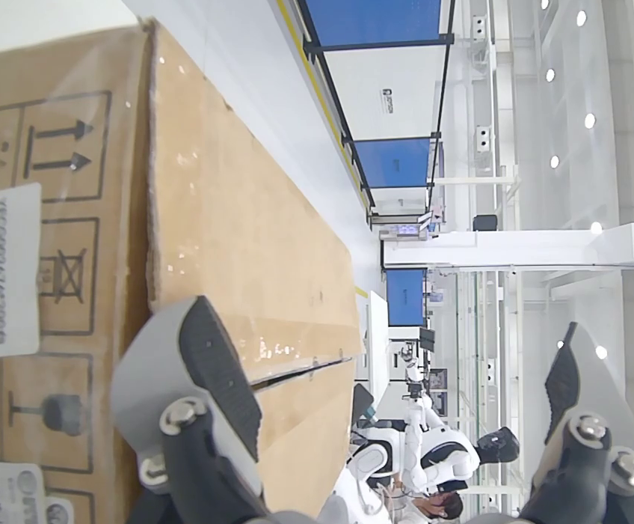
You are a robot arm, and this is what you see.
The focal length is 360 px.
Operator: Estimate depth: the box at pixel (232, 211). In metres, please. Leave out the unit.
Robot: 0.16
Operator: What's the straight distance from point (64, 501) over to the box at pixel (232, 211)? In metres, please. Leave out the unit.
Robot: 0.11
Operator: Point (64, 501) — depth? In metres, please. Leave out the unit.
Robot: 0.10
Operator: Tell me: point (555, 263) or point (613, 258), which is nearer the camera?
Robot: point (613, 258)
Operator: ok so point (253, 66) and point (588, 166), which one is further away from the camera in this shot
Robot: point (588, 166)
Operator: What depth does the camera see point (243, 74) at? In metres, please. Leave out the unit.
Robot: 2.01
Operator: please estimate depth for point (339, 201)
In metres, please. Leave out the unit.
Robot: 4.07
